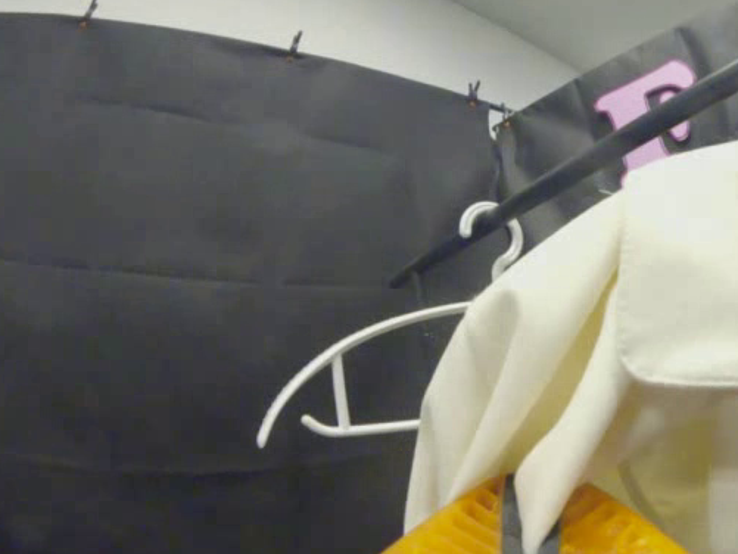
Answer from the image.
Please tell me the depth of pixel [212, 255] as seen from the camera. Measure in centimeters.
The camera is 87.1cm from pixel [212, 255].

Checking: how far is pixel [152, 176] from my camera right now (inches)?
Depth: 34.0in.

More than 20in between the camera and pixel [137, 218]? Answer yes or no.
Yes.

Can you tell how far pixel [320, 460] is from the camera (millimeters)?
Its depth is about 807mm.

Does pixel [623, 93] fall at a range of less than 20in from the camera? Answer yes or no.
No.

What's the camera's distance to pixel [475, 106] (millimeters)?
Roughly 1401mm.

